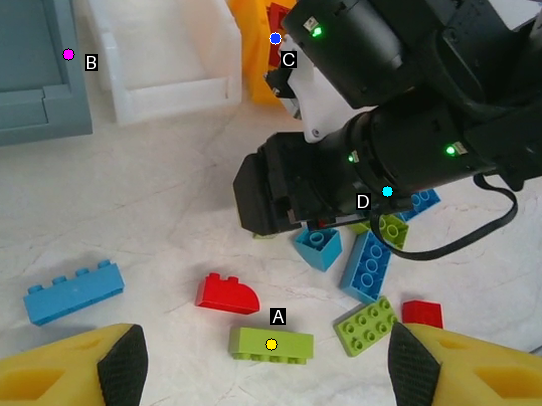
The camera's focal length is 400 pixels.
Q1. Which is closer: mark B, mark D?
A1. mark D

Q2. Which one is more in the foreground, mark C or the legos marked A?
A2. the legos marked A

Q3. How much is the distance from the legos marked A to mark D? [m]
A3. 0.160 m

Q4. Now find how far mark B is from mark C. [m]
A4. 0.225 m

